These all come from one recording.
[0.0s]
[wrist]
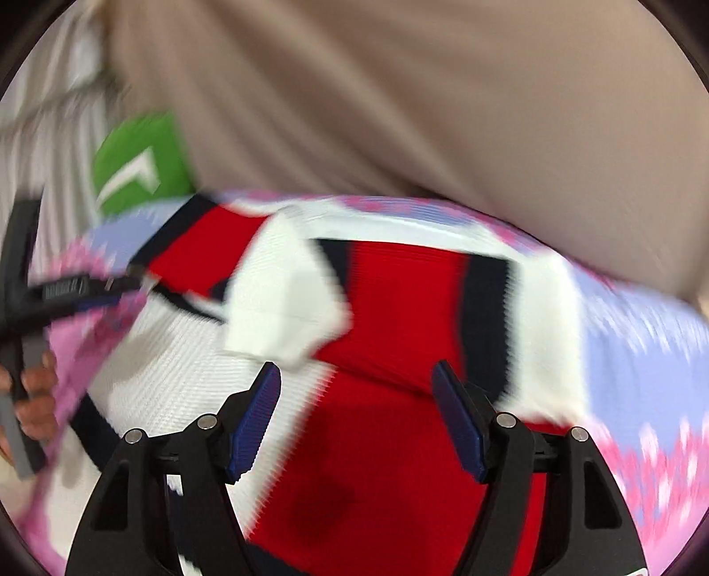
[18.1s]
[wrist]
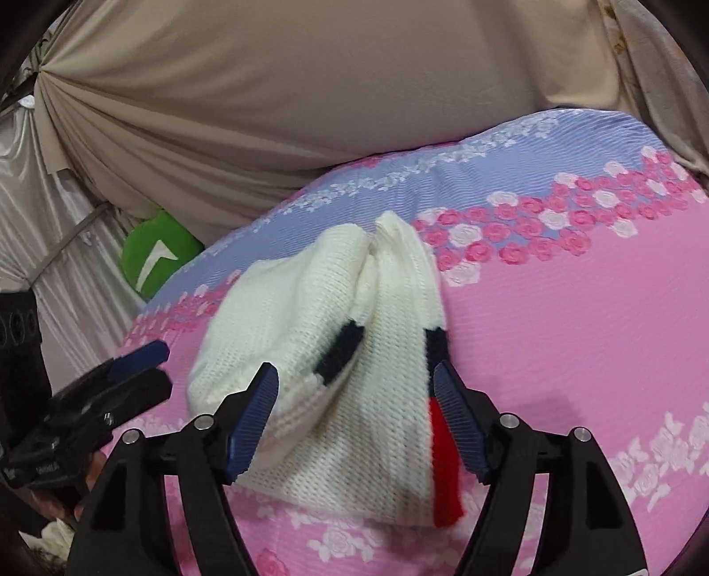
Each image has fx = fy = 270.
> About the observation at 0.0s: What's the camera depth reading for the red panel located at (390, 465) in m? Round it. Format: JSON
{"value_m": 0.14}
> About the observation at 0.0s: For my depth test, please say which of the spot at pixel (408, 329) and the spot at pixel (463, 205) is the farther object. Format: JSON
{"value": "spot at pixel (463, 205)"}
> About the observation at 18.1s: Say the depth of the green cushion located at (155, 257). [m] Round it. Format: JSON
{"value_m": 0.72}
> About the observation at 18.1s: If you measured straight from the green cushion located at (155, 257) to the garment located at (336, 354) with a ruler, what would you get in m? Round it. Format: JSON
{"value_m": 0.87}
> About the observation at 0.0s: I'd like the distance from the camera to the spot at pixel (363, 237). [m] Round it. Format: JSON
{"value_m": 0.28}
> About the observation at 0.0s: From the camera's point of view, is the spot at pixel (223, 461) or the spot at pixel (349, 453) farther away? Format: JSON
{"value": "spot at pixel (349, 453)"}
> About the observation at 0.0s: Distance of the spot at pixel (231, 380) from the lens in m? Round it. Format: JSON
{"value_m": 0.18}
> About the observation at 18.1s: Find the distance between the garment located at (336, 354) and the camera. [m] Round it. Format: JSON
{"value_m": 0.16}
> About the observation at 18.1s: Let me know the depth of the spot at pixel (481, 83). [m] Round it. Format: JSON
{"value_m": 0.32}
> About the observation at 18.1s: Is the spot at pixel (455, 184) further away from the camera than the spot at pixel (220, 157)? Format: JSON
{"value": false}
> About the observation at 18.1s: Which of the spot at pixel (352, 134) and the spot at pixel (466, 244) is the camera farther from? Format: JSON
{"value": "spot at pixel (352, 134)"}
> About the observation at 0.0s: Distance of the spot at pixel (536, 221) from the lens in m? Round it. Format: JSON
{"value_m": 0.27}
